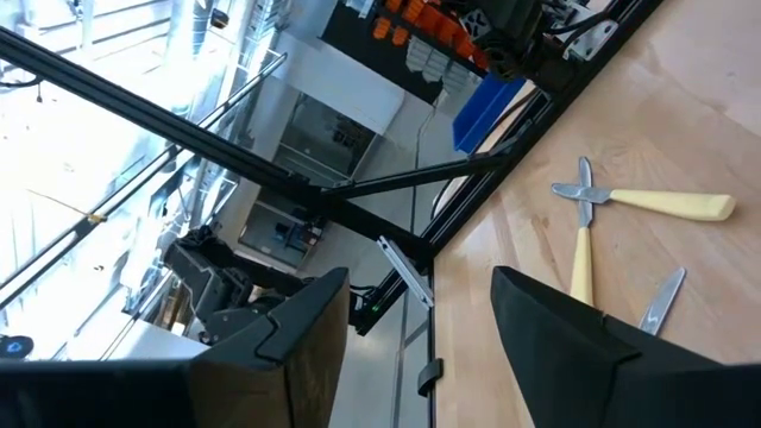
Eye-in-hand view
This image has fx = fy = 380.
### what correction lines the end effector up with the yellow-handled knife near (583, 287)? horizontal and vertical
[cm]
Right 17.4 cm; down 12.8 cm.

### do i go right to grab the pale yellow handle near (704, 207)? True or false?
True.

### How far does the TCP still need to travel forward to reach the level of the pale yellow handle near (704, 207)? [cm]
Around 17.3 cm.

### What is the forward (approach-axis) distance from the jaw tips to the yellow-handled knife near (583, 287)? [cm]
Around 21.1 cm.

